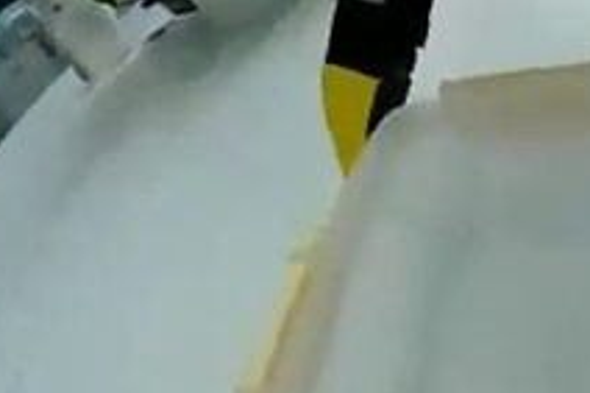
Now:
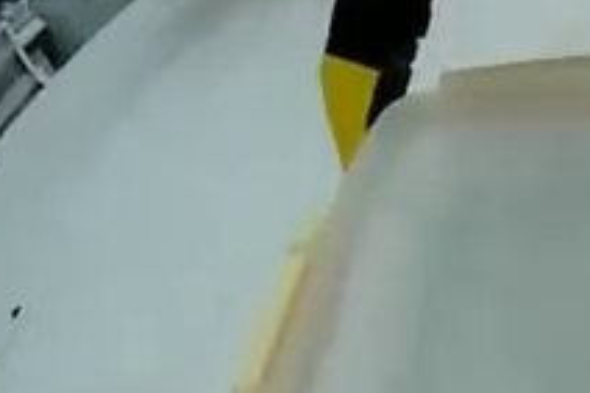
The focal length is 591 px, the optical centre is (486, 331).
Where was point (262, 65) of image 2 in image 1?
[153, 233]
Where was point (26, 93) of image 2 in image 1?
out of view
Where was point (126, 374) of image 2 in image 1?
out of view
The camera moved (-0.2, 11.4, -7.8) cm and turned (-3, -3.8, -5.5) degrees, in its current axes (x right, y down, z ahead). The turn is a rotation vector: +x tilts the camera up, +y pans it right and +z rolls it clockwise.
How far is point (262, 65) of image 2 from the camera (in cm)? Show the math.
Same point in image 1: (153, 233)
Lens distortion: too large to triangulate
Depth by eye ≈ 41.0 cm
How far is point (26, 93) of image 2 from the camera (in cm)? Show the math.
Same point in image 1: out of view, so can't triangulate
Depth by eye ≈ 205.2 cm
